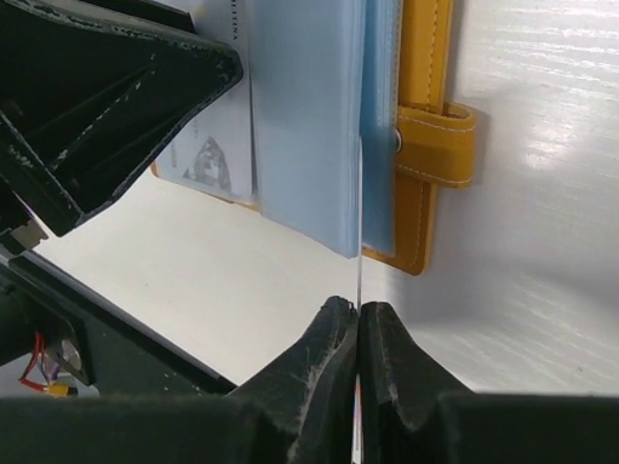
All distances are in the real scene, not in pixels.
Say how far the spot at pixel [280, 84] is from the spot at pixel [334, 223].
It comes to 5.3 cm.
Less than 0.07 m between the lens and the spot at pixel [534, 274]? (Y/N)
N.
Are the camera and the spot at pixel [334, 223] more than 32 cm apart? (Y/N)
N.
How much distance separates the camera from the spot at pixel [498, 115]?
15.3 cm.
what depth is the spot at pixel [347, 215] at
I'd estimate 17.8 cm.
